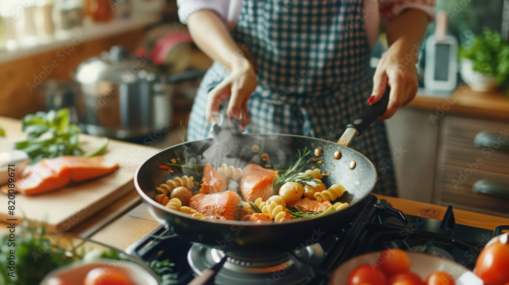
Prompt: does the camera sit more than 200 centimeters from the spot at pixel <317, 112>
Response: No.

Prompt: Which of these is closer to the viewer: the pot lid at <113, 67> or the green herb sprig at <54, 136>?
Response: The green herb sprig.

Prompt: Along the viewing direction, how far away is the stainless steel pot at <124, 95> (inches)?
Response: 59.3 inches.

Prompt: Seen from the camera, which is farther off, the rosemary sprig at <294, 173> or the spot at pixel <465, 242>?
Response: The rosemary sprig at <294, 173>.

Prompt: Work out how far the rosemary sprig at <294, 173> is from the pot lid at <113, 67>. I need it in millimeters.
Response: 725 millimeters.

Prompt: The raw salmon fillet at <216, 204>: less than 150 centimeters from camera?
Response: Yes.

